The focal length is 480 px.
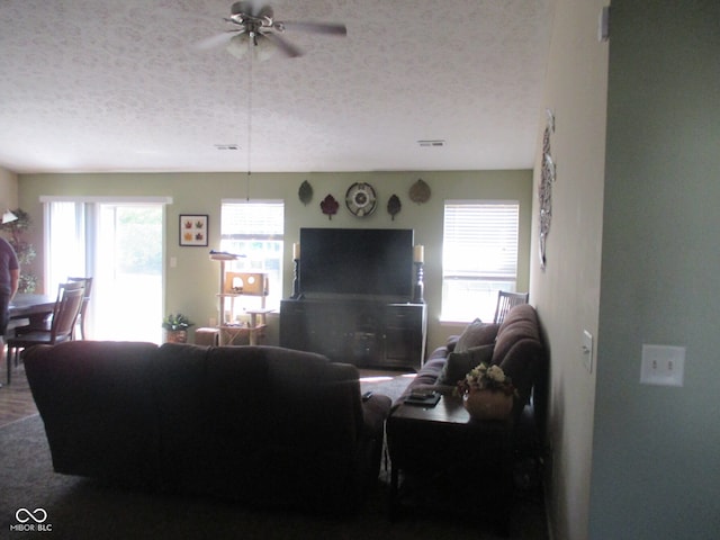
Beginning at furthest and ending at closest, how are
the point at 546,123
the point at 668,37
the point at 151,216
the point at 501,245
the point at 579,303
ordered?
the point at 151,216 → the point at 501,245 → the point at 546,123 → the point at 579,303 → the point at 668,37

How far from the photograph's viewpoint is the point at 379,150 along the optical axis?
530 centimetres

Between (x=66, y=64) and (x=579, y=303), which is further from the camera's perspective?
(x=66, y=64)

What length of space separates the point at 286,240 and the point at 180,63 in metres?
2.98

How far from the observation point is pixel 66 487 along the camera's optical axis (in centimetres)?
265

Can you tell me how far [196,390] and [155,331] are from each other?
208 inches

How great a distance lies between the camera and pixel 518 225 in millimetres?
5703

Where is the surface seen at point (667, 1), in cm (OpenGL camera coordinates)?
(79, 69, -122)

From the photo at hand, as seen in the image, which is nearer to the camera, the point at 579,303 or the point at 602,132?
the point at 602,132

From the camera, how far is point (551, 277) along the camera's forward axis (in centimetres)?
269

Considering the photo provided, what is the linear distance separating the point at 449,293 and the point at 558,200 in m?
3.62

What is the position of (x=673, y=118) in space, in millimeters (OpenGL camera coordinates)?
(812, 392, -1232)

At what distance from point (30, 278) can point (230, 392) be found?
624 centimetres

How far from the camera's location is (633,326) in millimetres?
1271

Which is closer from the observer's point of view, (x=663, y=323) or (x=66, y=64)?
(x=663, y=323)

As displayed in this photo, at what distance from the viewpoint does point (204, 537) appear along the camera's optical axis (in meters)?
2.22

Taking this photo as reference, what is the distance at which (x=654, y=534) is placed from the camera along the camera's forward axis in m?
1.30

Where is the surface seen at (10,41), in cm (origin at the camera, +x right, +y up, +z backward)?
(-249, 163, -338)

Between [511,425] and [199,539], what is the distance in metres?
1.55

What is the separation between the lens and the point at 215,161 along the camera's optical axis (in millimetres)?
6098

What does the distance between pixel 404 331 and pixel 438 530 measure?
3206 millimetres

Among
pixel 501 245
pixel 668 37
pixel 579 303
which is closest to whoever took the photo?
pixel 668 37

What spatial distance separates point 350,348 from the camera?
5.65 metres
